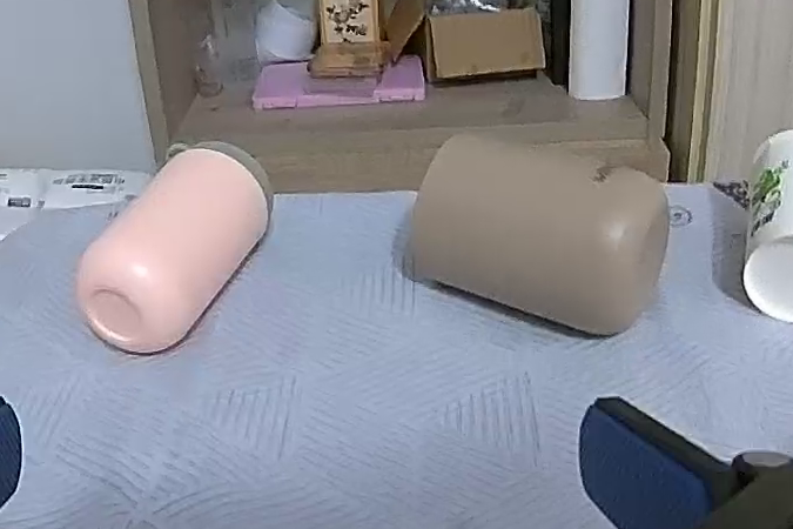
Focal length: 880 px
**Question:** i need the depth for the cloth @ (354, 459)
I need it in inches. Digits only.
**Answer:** 13.0

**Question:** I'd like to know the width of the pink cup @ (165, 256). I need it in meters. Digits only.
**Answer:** 0.059

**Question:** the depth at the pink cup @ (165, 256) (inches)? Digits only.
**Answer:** 15.2

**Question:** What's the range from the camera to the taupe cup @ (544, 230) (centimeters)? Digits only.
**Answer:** 36.3

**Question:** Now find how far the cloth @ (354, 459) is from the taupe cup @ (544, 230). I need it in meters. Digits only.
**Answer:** 0.125

